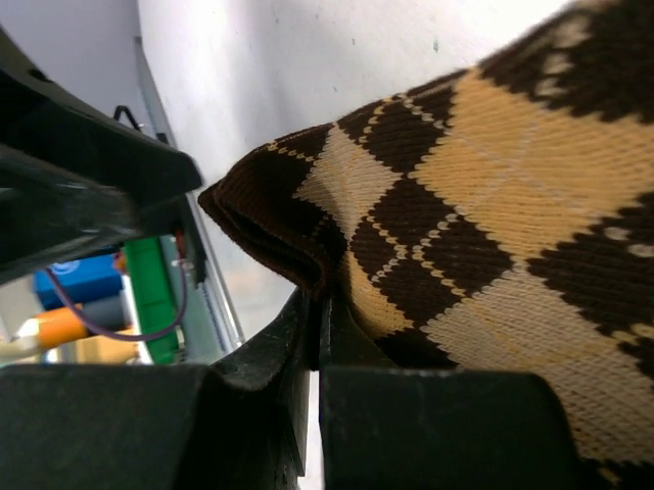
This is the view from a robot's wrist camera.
[INFO] foreground pick, the spot at pixel (349,85) vs the spot at pixel (499,106): The spot at pixel (499,106).
[INFO] the spot at pixel (404,56) distance from viewpoint: 97 millimetres.
[INFO] the spot at pixel (476,224) z distance from camera: 76 millimetres.
[INFO] the spot at pixel (553,326) distance from the spot at pixel (107,101): 745 millimetres.
[INFO] distance camera to the spot at pixel (107,101): 644 millimetres.
[INFO] depth of the spot at pixel (452,149): 77 millimetres.
[INFO] the spot at pixel (553,326) distance from viewpoint: 67 millimetres.
[INFO] est. distance the spot at pixel (349,85) to the spot at pixel (452,149): 55 millimetres.
